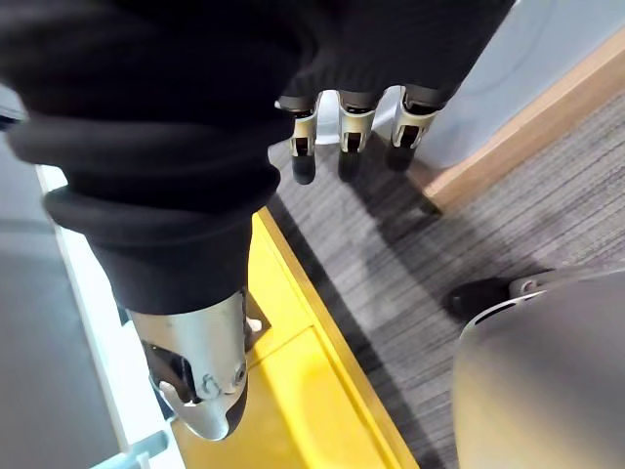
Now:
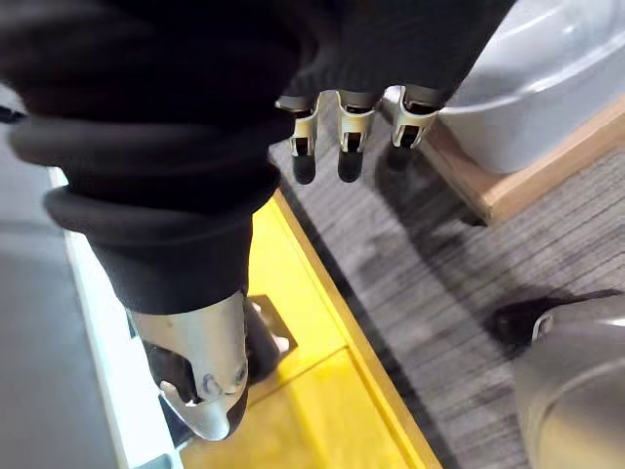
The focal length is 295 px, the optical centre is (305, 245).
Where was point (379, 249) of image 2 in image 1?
[350, 237]
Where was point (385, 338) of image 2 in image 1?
[356, 318]
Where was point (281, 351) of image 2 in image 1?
[254, 331]
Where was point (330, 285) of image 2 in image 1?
[300, 274]
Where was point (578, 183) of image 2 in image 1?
[523, 172]
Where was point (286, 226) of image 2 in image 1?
[259, 218]
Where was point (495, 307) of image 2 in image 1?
[452, 286]
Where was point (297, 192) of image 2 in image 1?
hidden
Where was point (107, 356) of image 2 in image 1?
[104, 344]
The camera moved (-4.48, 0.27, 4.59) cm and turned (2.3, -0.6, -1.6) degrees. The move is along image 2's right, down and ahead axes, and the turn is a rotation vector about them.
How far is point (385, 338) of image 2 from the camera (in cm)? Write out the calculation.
Same point in image 1: (356, 318)
Lens distortion: small
With the camera's turn undone = (356, 318) rotated by (-2.3, 0.6, 1.6) degrees = (358, 332)
Shift in x = 358 - 385 = -27 px
Pixels from centre = 358 - 305 = 53 px
Depth = (focal length * move right - pixels from centre * move ahead) / shift = (295 * (-4.48) - 53 * 4.59) / (-27) = (-1321.6 - 243.27) / (-27) = -1564.87 / (-27) = 58.0 cm
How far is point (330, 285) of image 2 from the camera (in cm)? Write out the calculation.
Same point in image 1: (300, 274)
Lens distortion: small
With the camera's turn undone = (300, 274) rotated by (-2.3, 0.6, 1.6) degrees = (302, 286)
Shift in x = 302 - 330 = -28 px
Pixels from centre = 302 - 305 = -3 px
Depth = (focal length * move right - pixels from centre * move ahead) / shift = (295 * (-4.48) - (-3) * 4.59) / (-28) = (-1321.6 - (-13.77)) / (-28) = -1307.83 / (-28) = 46.7 cm
